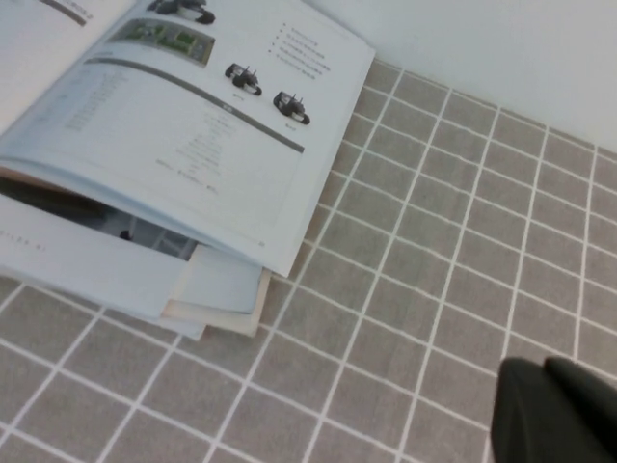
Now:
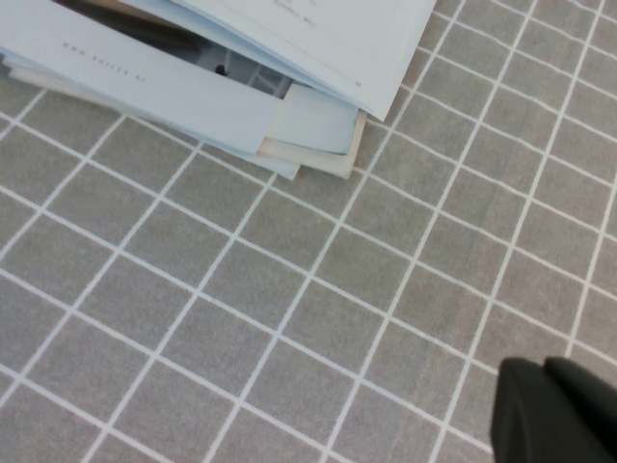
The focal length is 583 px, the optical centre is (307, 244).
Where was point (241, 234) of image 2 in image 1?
[143, 402]
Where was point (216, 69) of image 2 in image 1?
[120, 235]
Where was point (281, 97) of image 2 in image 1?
[186, 259]
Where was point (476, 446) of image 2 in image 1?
out of view
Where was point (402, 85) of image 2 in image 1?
[304, 240]
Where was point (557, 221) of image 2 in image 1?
[457, 367]
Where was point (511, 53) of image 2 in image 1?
[404, 207]
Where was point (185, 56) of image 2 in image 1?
[89, 223]
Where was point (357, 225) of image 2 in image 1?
[264, 383]
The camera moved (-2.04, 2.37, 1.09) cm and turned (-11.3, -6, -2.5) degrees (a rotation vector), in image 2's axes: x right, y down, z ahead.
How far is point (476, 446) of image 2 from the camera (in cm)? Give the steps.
Match in image 1: out of view, so can't triangulate
Depth ≈ 30.1 cm
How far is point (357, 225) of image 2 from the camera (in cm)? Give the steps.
Match in image 1: (264, 383)
Lens distortion: small
With the camera's turn undone = (264, 383) rotated by (11.3, 6, 2.5) degrees = (322, 265)
Shift in y = 265 − 225 = 40 px
Pixels from centre = 265 − 244 = 21 px
Depth = (focal length × move down − pixels from centre × move ahead) ÷ shift = (583 × 2.37 − 21 × 1.09) ÷ 40 = (1381.71 − 22.89) ÷ 40 = 1358.82 ÷ 40 = 34.0 cm
